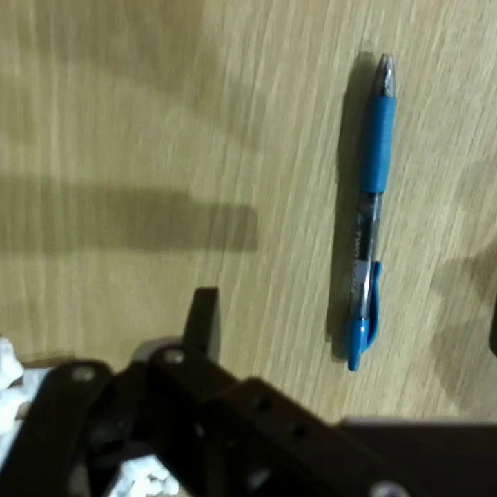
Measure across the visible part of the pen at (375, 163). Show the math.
Real size ≈ 12.9 cm
Edges: (360, 355), (384, 54)
Size in the image = sqrt((384 - 360)^2 + (355 - 54)^2) = 302 px
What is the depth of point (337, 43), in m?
0.197
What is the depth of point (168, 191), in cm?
21.6
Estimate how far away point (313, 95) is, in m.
0.203
